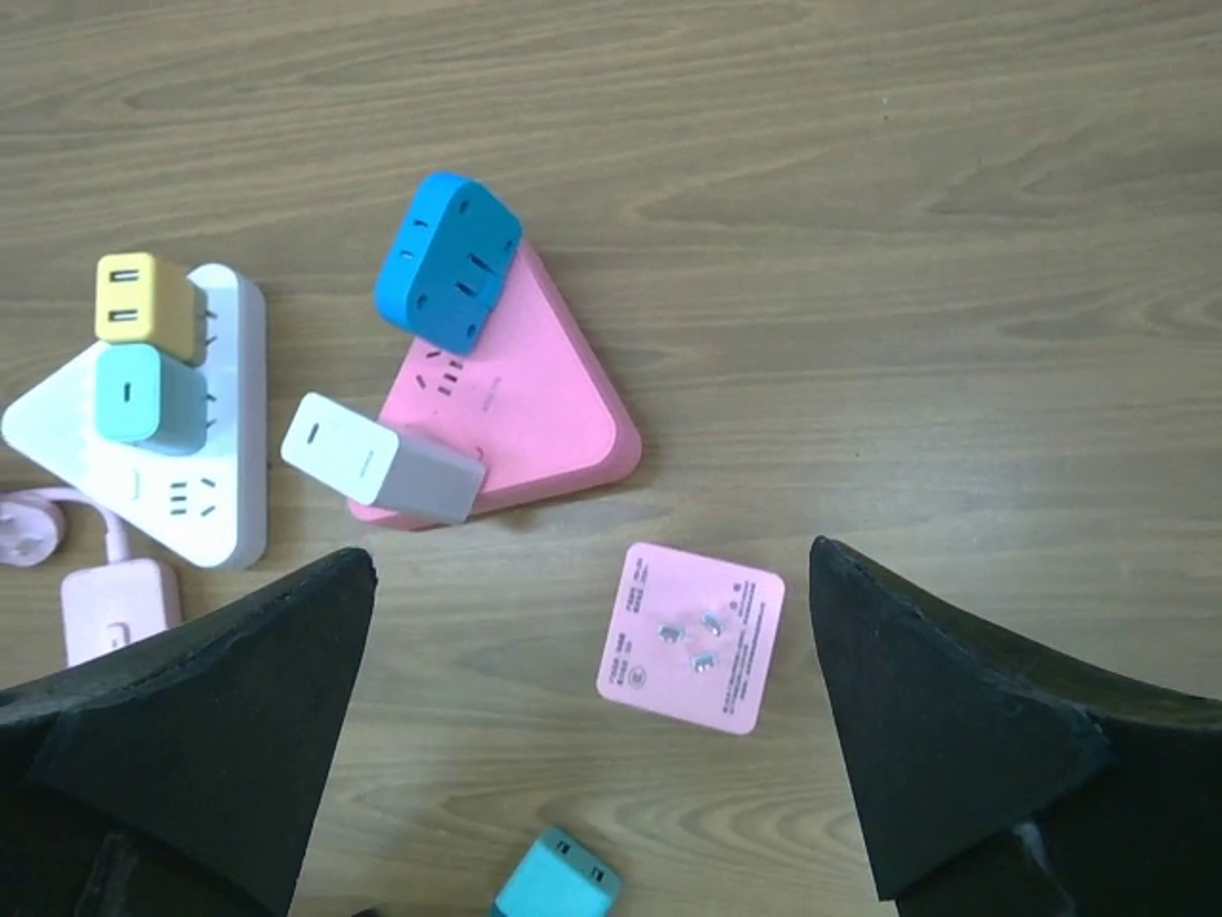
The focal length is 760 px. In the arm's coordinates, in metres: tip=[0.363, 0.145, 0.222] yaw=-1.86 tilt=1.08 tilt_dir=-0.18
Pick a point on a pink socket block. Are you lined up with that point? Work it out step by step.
Pink socket block: pixel (694, 619)
Spot straight below the gripper: (676, 585)
Error right in the image ≈ 0.006 m
Error up in the image ≈ -0.013 m
Image right, in the arm's axes = (cos(yaw), sin(yaw)) = (cos(-1.86), sin(-1.86)) = (-0.285, -0.958)
Image up, in the arm's axes = (-sin(yaw), cos(yaw)) = (0.958, -0.285)
Move = error right × image right + error up × image up = 0.006 × (-0.285, -0.958) + (-0.013) × (0.958, -0.285) = (-0.014, -0.002) m
Goal = tip + move = (0.363, 0.145) + (-0.014, -0.002) = (0.349, 0.143) m
Length of the move = √((-0.014)² + (-0.002)²) = 0.014 m
Lined up (within 0.02 m)? 0.014 < 0.02, so yes
